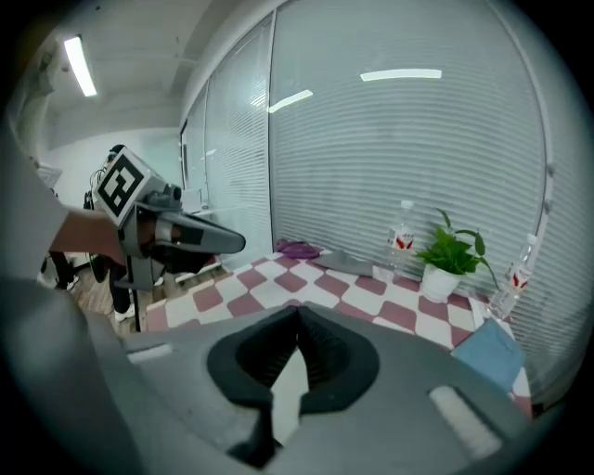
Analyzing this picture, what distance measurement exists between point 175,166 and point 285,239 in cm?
341.2

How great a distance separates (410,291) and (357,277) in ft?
0.507

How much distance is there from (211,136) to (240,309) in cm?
153.2

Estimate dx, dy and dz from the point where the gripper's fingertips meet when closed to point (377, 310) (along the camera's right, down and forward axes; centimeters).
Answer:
(18.3, 10.9, 15.8)

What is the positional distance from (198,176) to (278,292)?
75.44 inches

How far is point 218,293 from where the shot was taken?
1.018 ft

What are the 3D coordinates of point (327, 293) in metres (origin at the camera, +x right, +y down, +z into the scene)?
(0.073, 0.139, 0.326)

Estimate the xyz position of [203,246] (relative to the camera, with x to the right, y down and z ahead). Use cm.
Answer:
(-10.2, 1.0, 13.6)

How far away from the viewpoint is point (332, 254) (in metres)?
0.500

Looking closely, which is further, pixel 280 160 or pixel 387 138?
pixel 280 160

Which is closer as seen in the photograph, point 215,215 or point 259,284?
point 259,284

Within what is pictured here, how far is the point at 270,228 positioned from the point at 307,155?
431 millimetres

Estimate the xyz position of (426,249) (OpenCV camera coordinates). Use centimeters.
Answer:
(39.5, 3.7, 33.8)

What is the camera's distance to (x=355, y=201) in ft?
1.497

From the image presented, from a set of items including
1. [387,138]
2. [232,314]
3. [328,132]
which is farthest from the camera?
[328,132]

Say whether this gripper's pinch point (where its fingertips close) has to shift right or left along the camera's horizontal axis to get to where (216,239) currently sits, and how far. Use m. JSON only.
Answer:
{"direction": "left", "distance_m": 0.084}

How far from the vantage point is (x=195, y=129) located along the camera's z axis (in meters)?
1.338

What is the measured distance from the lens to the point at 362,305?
0.282 metres

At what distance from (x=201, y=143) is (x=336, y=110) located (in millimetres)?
1601

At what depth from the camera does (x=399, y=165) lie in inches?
13.12

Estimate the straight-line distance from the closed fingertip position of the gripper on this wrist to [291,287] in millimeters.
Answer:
255

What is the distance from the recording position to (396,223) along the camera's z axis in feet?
1.040

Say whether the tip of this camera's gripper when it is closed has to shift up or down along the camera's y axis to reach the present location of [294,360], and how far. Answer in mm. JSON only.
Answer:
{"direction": "down", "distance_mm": 129}

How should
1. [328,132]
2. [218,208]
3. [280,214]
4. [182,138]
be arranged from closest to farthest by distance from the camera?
[328,132] → [280,214] → [218,208] → [182,138]

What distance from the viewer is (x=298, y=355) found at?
6.85 inches

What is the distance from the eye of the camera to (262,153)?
675 mm

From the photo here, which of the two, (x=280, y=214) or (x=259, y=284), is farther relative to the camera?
(x=280, y=214)
